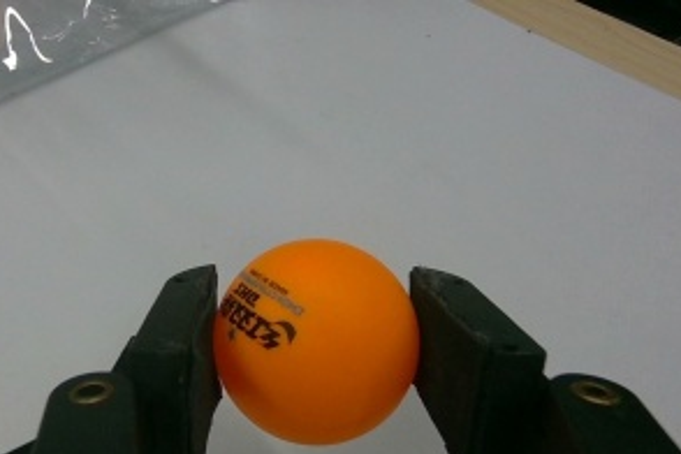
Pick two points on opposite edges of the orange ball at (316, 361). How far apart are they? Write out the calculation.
Real size ≈ 3.6 cm
Edges: (316, 239), (316, 443)
Size in pixels = 443 - 239 = 204 px
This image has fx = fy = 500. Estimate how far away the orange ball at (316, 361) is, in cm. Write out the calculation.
Depth = focal length · real size / size in pixels = 500 · 3.6 / 204 = 8.8 cm
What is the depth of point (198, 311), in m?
0.086
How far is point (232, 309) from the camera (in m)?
0.088
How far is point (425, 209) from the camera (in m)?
0.209
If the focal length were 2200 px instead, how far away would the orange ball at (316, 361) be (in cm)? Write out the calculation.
Depth = focal length · real size / size in pixels = 2200 · 3.6 / 204 = 38.8 cm
